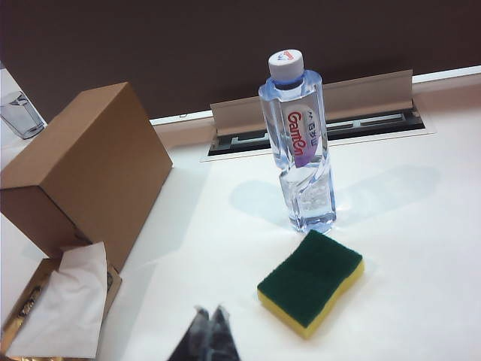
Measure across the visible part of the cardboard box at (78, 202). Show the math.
Real span ~ 24.1 cm
Endpoints: (37, 244), (152, 128)
Apparent span = sqrt((152 - 37)**2 + (244 - 128)**2) = 163 px
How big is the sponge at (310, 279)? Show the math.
Real span ~ 10.5 cm
Endpoints: (279, 317), (339, 244)
Apparent span = sqrt((339 - 279)**2 + (317 - 244)**2) = 94 px
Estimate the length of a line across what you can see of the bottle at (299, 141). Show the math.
Real span ~ 5.8 cm
Endpoints: (271, 145), (326, 139)
Apparent span = sqrt((326 - 271)**2 + (145 - 139)**2) = 55 px
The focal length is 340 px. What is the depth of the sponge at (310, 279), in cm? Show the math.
Distance = focal length * real span / apparent span = 340 * 10.5 / 94 = 38.0 cm
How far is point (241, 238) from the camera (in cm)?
47.0
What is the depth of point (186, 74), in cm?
67.3
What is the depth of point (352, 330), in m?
0.346
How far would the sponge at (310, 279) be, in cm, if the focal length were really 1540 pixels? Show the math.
Distance = focal length * real span / apparent span = 1540 * 10.5 / 94 = 172.0 cm
